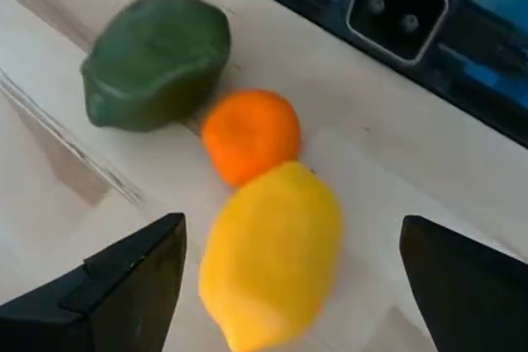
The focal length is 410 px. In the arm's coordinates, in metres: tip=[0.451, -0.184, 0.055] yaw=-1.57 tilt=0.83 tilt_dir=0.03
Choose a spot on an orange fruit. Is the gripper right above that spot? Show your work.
Orange fruit: at (252, 134)
Going straight down, the gripper lands at: (300, 253)
Error right in the image ≈ -0.017 m
Error up in the image ≈ 0.053 m
Image right, in the arm's axes = (cos(yaw), sin(yaw)) = (cos(-1.57), sin(-1.57)) = (0.001, -1.000)
Image up, in the arm's axes = (-sin(yaw), cos(yaw)) = (1.000, 0.001)
Move = error right × image right + error up × image up = -0.017 × (0.001, -1.000) + 0.053 × (1.000, 0.001) = (0.053, 0.017) m
Goal = tip + move = (0.451, -0.184) + (0.053, 0.017) = (0.504, -0.167) m
Distance to move = √(0.053² + 0.017²) = 0.056 m
Lined up (within 0.02 m)? 0.056 ≥ 0.02, so no
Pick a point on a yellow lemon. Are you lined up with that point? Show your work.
Yellow lemon: at (269, 253)
Going straight down, the gripper lands at: (300, 253)
Error right in the image ≈ -0.010 m
Error up in the image ≈ 0.000 m
Image right, in the arm's axes = (cos(yaw), sin(yaw)) = (cos(-1.57), sin(-1.57)) = (0.001, -1.000)
Image up, in the arm's axes = (-sin(yaw), cos(yaw)) = (1.000, 0.001)
Move = error right × image right + error up × image up = -0.010 × (0.001, -1.000) + 0.000 × (1.000, 0.001) = (0.000, 0.010) m
Goal = tip + move = (0.451, -0.184) + (0.000, 0.010) = (0.451, -0.174) m
Distance to move = √(0.000² + 0.010²) = 0.010 m
Lined up (within 0.02 m)? 0.010 < 0.02, so yes
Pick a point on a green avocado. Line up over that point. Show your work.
Green avocado: at (159, 60)
Going straight down, the gripper lands at: (300, 253)
Error right in the image ≈ -0.054 m
Error up in the image ≈ 0.078 m
Image right, in the arm's axes = (cos(yaw), sin(yaw)) = (cos(-1.57), sin(-1.57)) = (0.001, -1.000)
Image up, in the arm's axes = (-sin(yaw), cos(yaw)) = (1.000, 0.001)
Move = error right × image right + error up × image up = -0.054 × (0.001, -1.000) + 0.078 × (1.000, 0.001) = (0.078, 0.054) m
Goal = tip + move = (0.451, -0.184) + (0.078, 0.054) = (0.529, -0.130) m
Distance to move = √(0.078² + 0.054²) = 0.095 m
Lined up already (within 0.02 m)? 0.095 ≥ 0.02, so no
